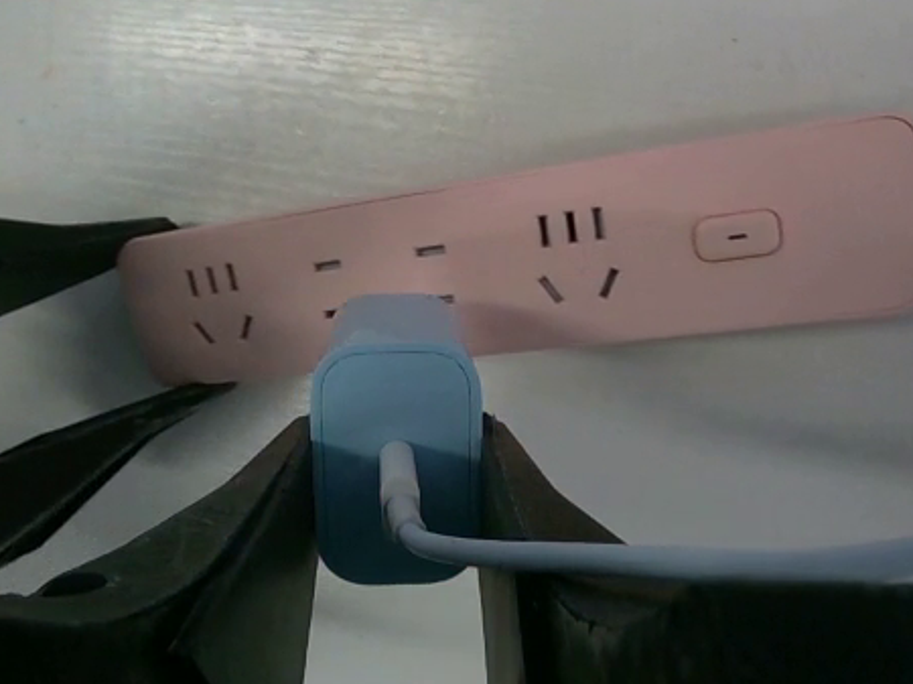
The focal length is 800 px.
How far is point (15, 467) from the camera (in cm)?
17.3
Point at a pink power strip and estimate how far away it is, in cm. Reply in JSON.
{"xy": [788, 226], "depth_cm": 17.9}
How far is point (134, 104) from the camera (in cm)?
24.6
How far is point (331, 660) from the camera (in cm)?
6.7
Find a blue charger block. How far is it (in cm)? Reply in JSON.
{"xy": [396, 378], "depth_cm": 12.5}
